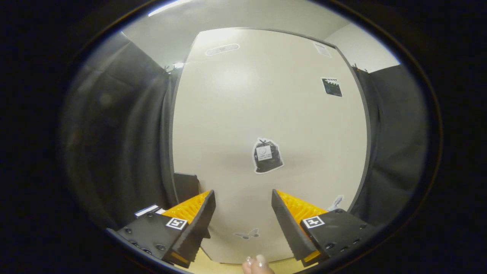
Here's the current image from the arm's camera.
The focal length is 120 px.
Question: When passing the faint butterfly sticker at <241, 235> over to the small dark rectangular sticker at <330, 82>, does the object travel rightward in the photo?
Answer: yes

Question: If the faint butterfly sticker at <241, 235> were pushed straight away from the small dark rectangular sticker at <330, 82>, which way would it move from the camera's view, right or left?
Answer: left

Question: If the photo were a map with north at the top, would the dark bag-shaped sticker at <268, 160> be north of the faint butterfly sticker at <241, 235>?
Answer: yes

